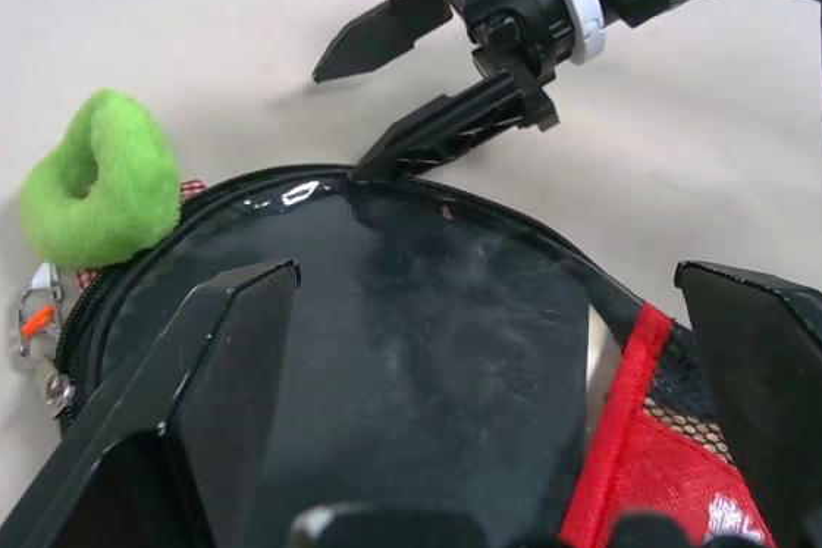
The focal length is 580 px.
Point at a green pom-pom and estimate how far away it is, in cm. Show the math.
Pixel: (99, 202)
Opposite edges: (53, 262), (159, 128)
Size in pixels = sqrt((159 - 53)^2 + (262 - 128)^2) = 171 px
Physical size: about 5.6 cm
Depth = focal length * physical size / size in pixels = 580 * 5.6 / 171 = 19.0 cm
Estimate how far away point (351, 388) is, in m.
0.187
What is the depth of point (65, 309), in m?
0.186
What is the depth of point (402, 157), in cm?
23.1
